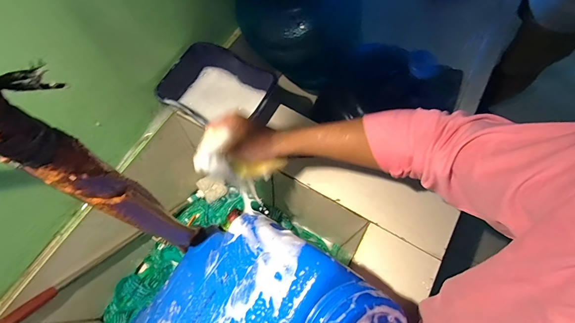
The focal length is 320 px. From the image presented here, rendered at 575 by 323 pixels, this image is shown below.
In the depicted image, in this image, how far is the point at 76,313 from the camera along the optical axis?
2.600 ft

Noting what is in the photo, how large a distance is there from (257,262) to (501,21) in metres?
1.41

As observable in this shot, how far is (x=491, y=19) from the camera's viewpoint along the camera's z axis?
1221mm

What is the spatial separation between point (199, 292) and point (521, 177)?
0.39 meters

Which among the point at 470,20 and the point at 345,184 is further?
the point at 470,20

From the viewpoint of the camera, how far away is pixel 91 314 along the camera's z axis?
814mm

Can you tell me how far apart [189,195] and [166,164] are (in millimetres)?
121

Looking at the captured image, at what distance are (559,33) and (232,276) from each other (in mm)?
1259

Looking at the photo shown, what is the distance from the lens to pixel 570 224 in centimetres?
21.9

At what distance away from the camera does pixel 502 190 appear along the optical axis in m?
0.29

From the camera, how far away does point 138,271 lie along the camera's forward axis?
878mm

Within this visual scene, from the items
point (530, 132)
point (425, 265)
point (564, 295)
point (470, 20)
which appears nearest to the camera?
point (564, 295)

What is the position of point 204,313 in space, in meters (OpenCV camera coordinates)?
(-0.102, 0.187, 0.391)

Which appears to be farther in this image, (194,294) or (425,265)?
(425,265)

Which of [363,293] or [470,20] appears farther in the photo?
[470,20]

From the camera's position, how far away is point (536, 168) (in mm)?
260

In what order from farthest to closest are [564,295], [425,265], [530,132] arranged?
1. [425,265]
2. [530,132]
3. [564,295]

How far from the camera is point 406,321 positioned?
34.8cm

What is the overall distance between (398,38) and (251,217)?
45.51 inches

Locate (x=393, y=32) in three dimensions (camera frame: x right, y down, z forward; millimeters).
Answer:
(429, -522, 1289)

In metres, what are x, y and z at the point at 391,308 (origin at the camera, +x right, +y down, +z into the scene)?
(0.110, 0.156, 0.338)

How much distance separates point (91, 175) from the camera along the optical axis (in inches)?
8.86

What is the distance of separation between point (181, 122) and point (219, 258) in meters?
0.39
